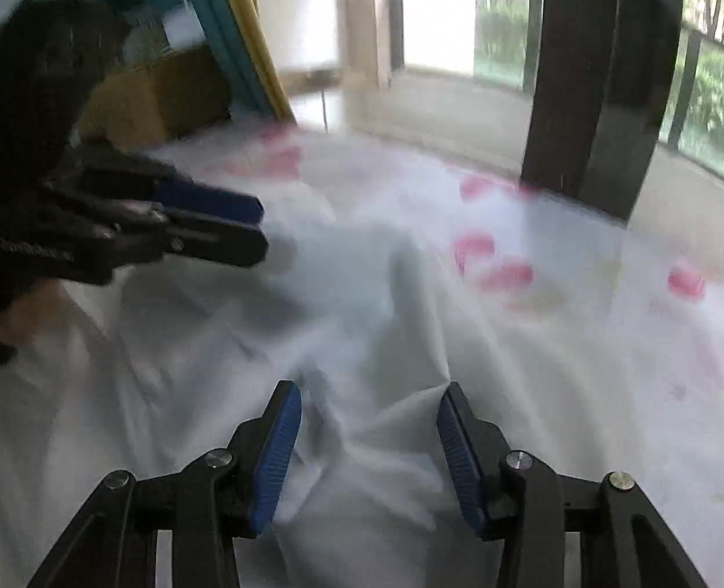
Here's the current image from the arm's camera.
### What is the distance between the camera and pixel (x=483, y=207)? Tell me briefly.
25.3cm, roughly.

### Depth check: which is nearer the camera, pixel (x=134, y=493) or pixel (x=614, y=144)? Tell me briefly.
Pixel (x=134, y=493), I think.

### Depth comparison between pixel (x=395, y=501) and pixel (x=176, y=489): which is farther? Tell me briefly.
Farther: pixel (x=395, y=501)

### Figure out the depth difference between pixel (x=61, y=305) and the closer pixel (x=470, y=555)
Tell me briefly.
It's 10.0cm farther away.

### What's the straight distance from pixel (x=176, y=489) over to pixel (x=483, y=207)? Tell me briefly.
My estimate is 25.5cm.

